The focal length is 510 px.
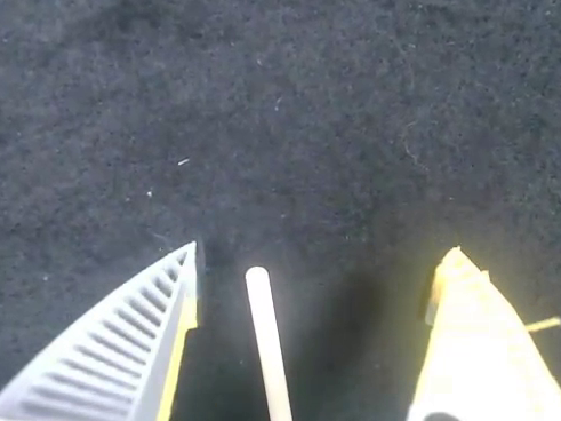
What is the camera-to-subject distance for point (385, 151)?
0.150 metres

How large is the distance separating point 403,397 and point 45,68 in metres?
0.139

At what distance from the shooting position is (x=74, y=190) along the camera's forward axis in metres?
0.130

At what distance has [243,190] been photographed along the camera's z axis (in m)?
0.141

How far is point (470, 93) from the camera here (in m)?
0.153

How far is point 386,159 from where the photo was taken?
15.0 centimetres

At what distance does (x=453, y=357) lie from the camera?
0.091 m

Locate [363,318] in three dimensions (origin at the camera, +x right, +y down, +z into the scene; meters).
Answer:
(0.025, 0.032, 0.156)

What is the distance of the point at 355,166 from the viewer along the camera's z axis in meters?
0.148

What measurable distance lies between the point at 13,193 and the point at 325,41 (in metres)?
0.090

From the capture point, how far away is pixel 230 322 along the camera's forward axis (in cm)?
14.6

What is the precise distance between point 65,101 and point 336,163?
0.240 ft

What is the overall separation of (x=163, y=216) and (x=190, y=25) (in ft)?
0.164

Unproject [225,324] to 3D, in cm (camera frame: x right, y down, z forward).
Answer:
(-1.5, 3.2, 14.6)

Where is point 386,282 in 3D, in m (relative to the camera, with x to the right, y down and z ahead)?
(0.032, 0.021, 0.156)

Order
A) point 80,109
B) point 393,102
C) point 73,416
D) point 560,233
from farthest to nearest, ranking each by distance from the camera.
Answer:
point 560,233 > point 393,102 > point 80,109 > point 73,416

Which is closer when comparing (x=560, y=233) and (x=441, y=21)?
(x=441, y=21)

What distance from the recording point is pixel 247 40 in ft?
0.442

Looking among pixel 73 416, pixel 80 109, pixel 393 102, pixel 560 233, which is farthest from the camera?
pixel 560 233

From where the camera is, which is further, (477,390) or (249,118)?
(249,118)

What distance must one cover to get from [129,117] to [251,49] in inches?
1.44

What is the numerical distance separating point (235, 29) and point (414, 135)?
2.34 inches
